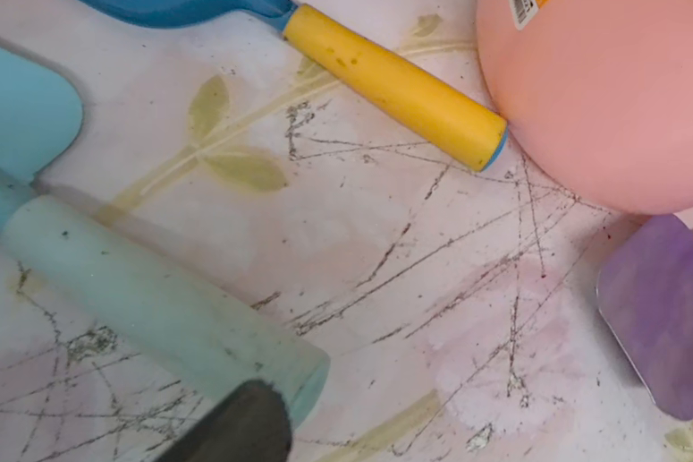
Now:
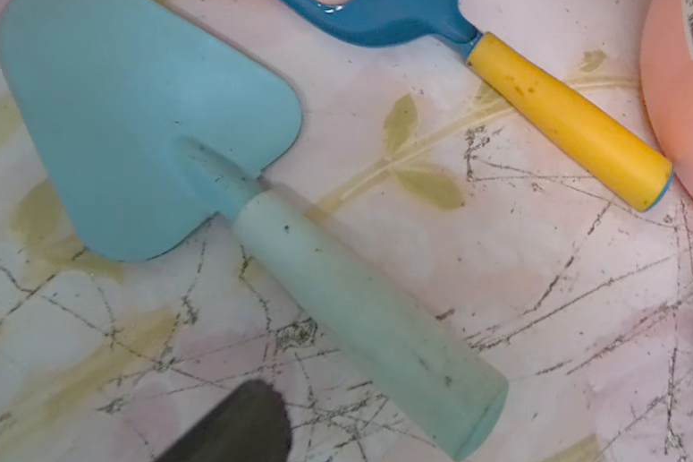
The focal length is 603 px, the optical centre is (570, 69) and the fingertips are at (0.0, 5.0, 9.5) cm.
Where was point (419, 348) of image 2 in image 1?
[226, 339]
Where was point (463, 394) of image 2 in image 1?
[275, 377]
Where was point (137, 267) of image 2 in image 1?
out of view
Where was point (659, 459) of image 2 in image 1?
[502, 402]
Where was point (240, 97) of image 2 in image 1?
[2, 96]
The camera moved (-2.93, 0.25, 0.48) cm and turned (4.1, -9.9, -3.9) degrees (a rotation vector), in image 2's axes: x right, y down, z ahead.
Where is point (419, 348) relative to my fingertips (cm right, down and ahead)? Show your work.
Match in image 1: (226, 339)
Lens distortion: small
Without the rotation = (226, 339) rotated by (-4.1, 9.9, 3.9) degrees = (327, 348)
Parallax in x = 327 - 419 = -92 px
Pixels from centre = 327 - 570 = -243 px
Depth = (focal length * move right - pixels from centre * move ahead) / parallax = (603 * (-2.93) - (-243) * 0.48) / (-92) = (-1766.79 - (-116.64)) / (-92) = -1650.15 / (-92) = 17.9 cm
Right of the camera ≈ -4.5 cm
Down from the camera ≈ 7.8 cm
From the fingertips = (right, down, depth) - fingertips = (-4.5, 7.8, 17.9) - (0.0, 5.0, 9.5) = (-4.5, 2.8, 8.4) cm
Would closing now pinch that exact spot? no
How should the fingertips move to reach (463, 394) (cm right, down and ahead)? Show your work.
Match in image 1: (275, 377)
Lens distortion: small
Without the rotation = (275, 377) rotated by (-4.1, 9.9, 3.9) degrees = (366, 393)
Parallax in x = 366 - 463 = -97 px
Pixels from centre = 366 - 570 = -204 px
Depth = (focal length * move right - pixels from centre * move ahead) / parallax = (603 * (-2.93) - (-204) * 0.48) / (-97) = (-1766.79 - (-97.92)) / (-97) = -1668.87 / (-97) = 17.2 cm
Right of the camera ≈ -3.0 cm
Down from the camera ≈ 8.7 cm
From the fingertips = (right, down, depth) - fingertips = (-3.0, 8.7, 17.2) - (0.0, 5.0, 9.5) = (-3.0, 3.7, 7.7) cm
Would closing now pinch that exact spot? no
